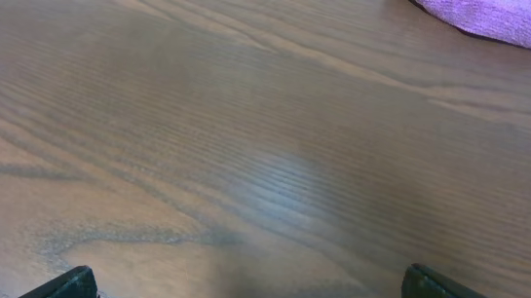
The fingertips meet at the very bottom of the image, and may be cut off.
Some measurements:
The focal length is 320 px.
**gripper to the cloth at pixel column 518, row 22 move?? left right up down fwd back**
26.5 cm to the right; 7.8 cm up; 26.9 cm forward.

